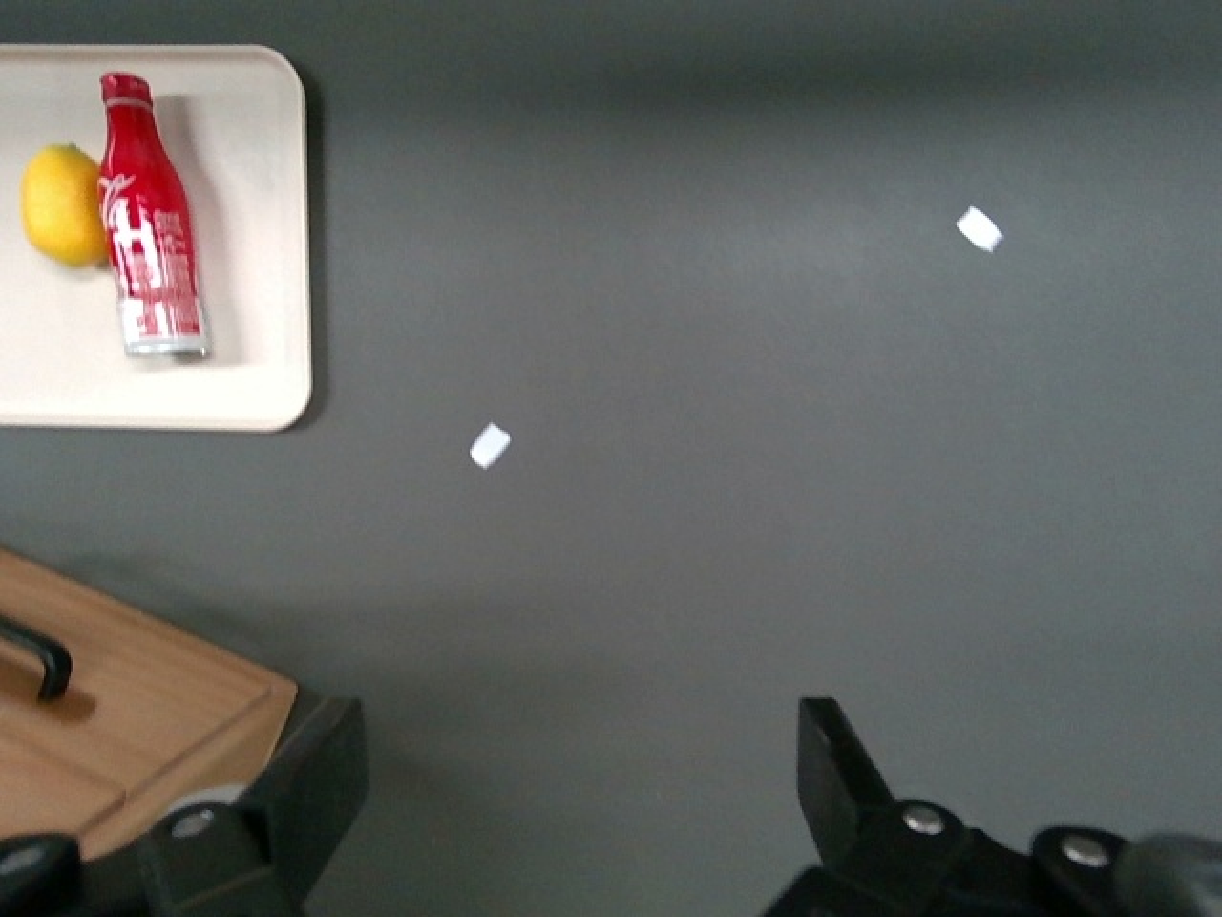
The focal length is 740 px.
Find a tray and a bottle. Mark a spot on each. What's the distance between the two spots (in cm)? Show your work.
Tray: at (231, 100), depth ≈ 52.6 cm
Bottle: at (142, 199), depth ≈ 49.1 cm
Offset in the image plane ≈ 9.4 cm
Depth offset = 52.6 - 49.1 = 3.5 cm
Distance = √(offset in the image plane² + depth offset²) = √(9.4² + 3.5²) = 10.0 cm
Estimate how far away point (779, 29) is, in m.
0.510
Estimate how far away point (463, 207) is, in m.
0.527
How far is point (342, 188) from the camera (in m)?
0.529
